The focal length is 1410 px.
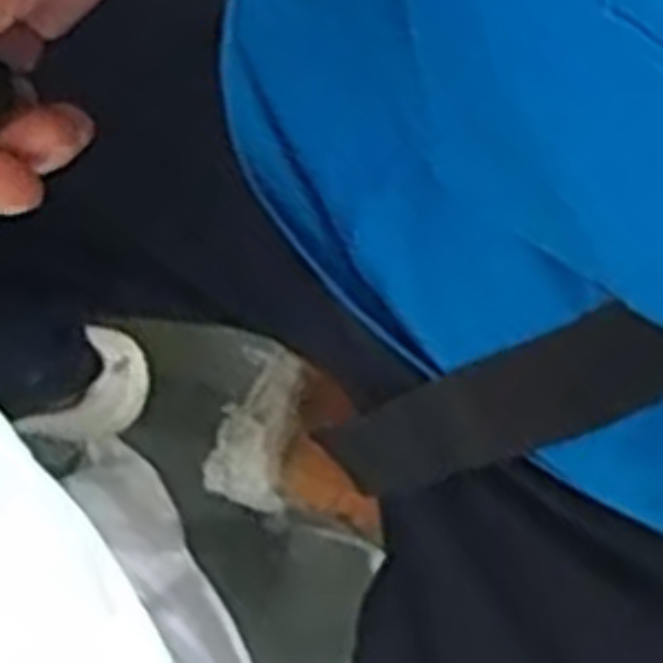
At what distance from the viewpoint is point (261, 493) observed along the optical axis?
61.1cm

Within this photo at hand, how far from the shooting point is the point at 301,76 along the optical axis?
1.530 feet

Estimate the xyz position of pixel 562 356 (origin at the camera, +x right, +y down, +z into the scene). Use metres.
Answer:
(0.069, 0.007, 0.431)

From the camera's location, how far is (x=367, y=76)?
1.433 feet

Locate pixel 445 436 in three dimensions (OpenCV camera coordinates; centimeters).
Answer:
(3.7, 3.4, 47.3)

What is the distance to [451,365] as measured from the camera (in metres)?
0.459

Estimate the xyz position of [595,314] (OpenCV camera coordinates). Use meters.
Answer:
(0.077, -0.005, 0.422)

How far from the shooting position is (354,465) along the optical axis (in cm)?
54.9

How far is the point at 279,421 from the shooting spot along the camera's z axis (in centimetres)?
60.1

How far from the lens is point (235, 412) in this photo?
2.058 ft

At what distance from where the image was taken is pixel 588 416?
1.415 ft

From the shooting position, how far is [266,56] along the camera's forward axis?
1.572 feet
